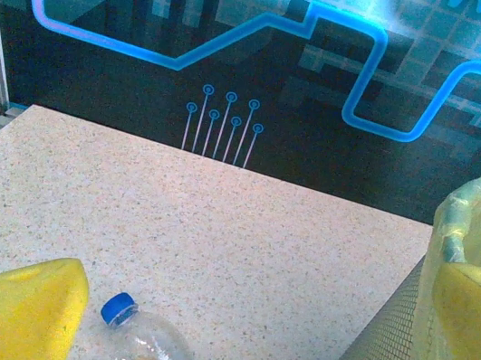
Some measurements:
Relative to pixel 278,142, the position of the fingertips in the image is lower.
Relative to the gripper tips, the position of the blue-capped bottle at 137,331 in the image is lower.
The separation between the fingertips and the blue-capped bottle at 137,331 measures 289 mm.
